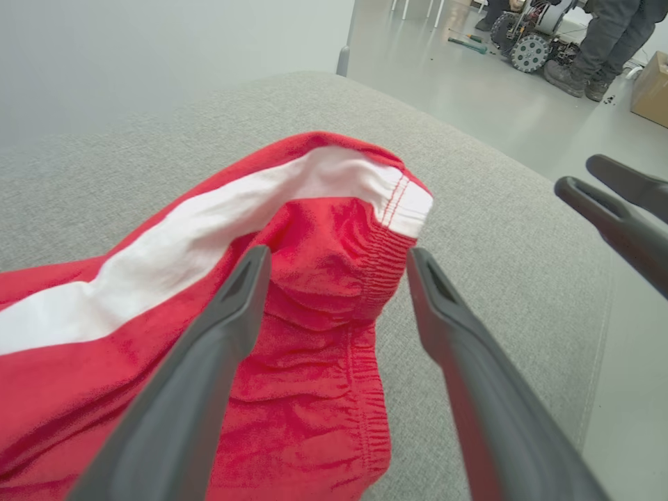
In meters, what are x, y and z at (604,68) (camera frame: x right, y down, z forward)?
(1.558, -1.049, 1.892)

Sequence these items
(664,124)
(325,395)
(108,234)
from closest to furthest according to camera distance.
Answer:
1. (325,395)
2. (108,234)
3. (664,124)

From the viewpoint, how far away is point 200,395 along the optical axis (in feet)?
0.209

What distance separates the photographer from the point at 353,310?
0.160 m

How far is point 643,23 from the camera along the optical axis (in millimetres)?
1600

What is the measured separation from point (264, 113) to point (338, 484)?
35.3 centimetres

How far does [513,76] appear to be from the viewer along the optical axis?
2186mm

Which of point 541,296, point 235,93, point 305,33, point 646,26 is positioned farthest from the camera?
point 646,26

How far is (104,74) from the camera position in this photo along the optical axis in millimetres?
540

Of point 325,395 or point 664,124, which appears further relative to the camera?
point 664,124

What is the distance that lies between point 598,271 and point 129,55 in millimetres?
734

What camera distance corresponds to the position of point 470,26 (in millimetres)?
2840

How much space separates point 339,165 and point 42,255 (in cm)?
18.8

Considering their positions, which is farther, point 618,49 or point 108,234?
point 618,49

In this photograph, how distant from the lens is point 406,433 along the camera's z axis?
0.596 feet

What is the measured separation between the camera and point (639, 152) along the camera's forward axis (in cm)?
175.5

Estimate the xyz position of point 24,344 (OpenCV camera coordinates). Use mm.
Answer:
(-116, 35, 122)

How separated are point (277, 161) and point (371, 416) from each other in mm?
123

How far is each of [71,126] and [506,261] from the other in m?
0.679

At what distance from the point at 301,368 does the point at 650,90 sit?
9.637 feet

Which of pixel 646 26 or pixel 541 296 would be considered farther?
pixel 646 26

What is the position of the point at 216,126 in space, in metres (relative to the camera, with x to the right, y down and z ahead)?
(-0.119, -0.126, 0.337)

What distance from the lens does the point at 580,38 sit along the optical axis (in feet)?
6.714
